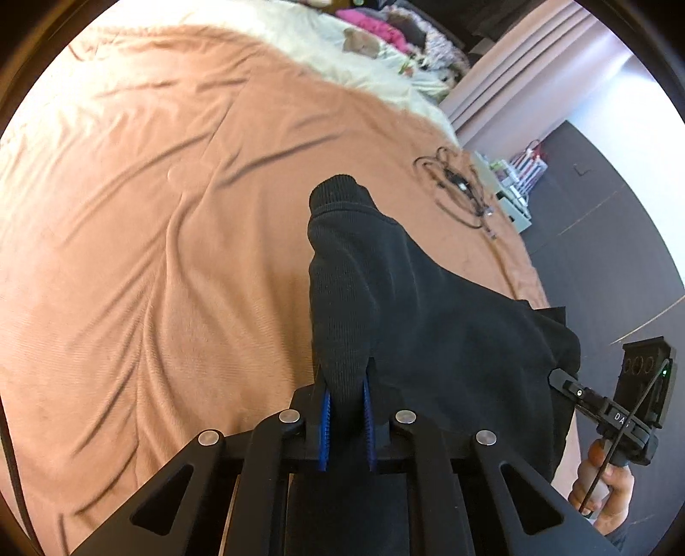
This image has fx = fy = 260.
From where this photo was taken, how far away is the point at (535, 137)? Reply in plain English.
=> The depth is 42.3 inches.
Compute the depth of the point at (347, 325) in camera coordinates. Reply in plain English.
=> Roughly 4.2 inches from the viewpoint.
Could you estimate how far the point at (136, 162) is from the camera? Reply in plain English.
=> Approximately 7.2 inches.
